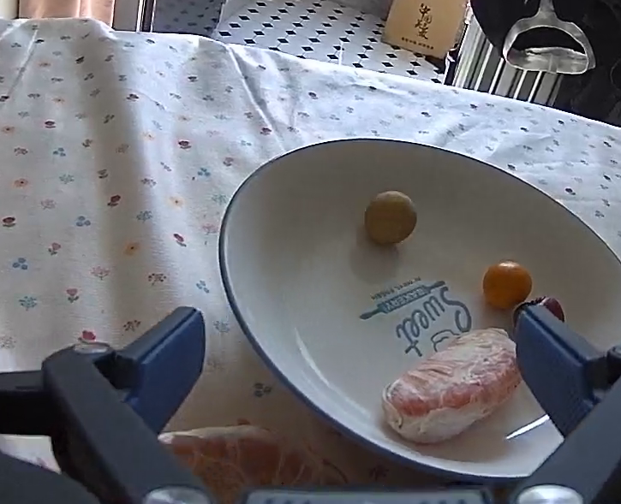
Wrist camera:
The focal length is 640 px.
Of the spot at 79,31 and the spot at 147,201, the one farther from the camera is the spot at 79,31.
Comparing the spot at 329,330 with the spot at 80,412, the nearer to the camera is the spot at 80,412.
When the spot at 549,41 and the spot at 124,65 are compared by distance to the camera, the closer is the spot at 124,65.
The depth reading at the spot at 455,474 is 19.9 cm.
